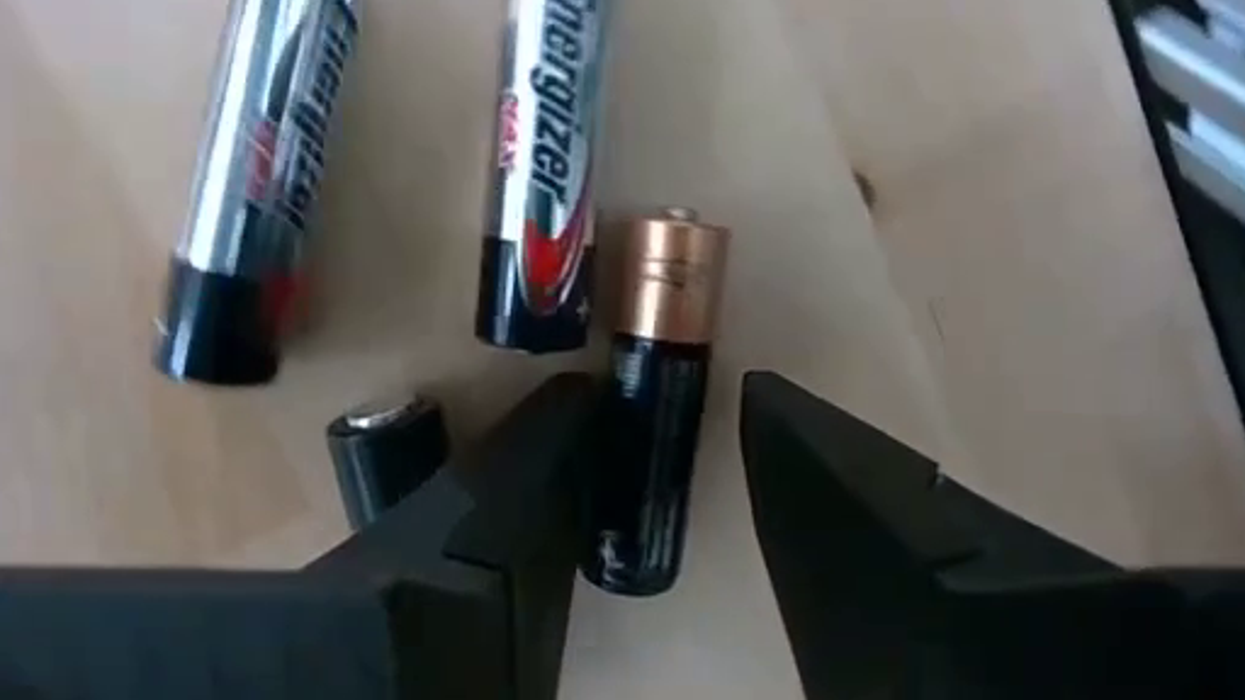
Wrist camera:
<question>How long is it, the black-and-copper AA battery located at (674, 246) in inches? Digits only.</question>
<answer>2</answer>
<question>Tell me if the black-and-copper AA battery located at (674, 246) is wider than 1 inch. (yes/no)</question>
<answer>No</answer>
